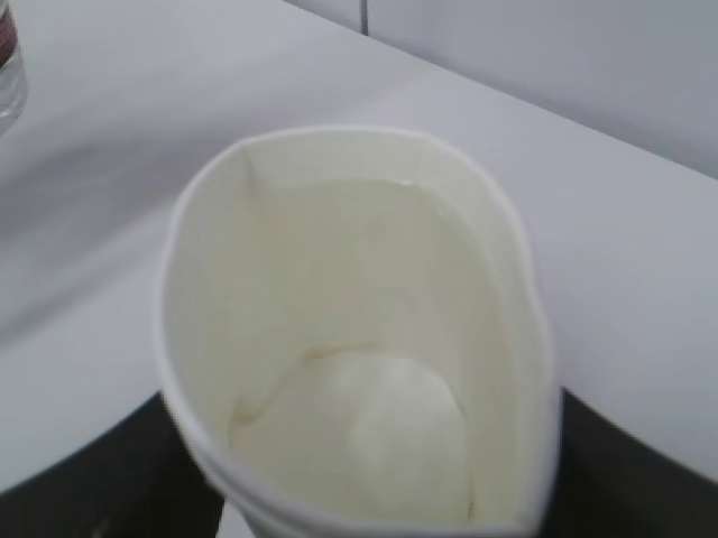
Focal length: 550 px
What's the length of the vector from pixel column 164, row 193 to pixel column 551, row 240 (cm)? Roughly is fine. Say it as you would aloud. Answer: Twenty-one centimetres
Which sits closer to the camera, pixel column 164, row 193 or pixel column 430, row 33, in this frame? Answer: Pixel column 164, row 193
Need the closer of pixel column 551, row 240 and pixel column 24, row 33 to the camera. Answer: Pixel column 551, row 240
Depth-wise, pixel column 568, row 89 or pixel column 101, row 59: which comes first? Answer: Pixel column 568, row 89
